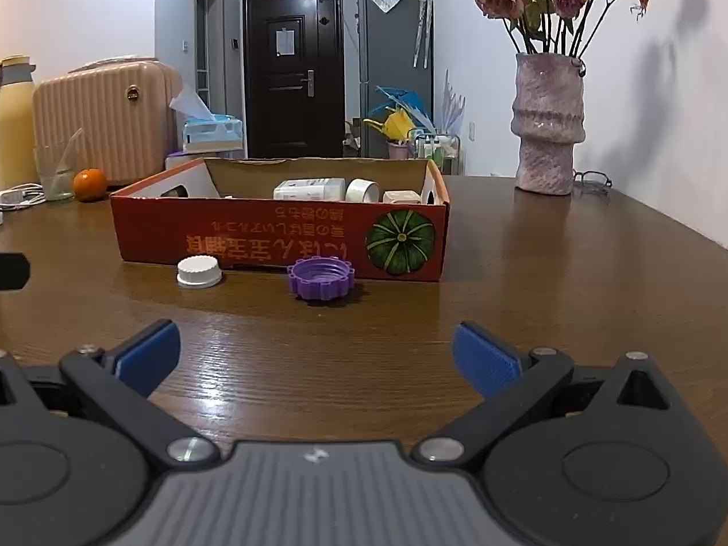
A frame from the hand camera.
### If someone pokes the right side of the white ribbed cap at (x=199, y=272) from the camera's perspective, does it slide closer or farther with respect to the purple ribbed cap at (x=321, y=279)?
farther

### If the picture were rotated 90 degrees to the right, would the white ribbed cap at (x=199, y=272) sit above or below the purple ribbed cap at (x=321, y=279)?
above

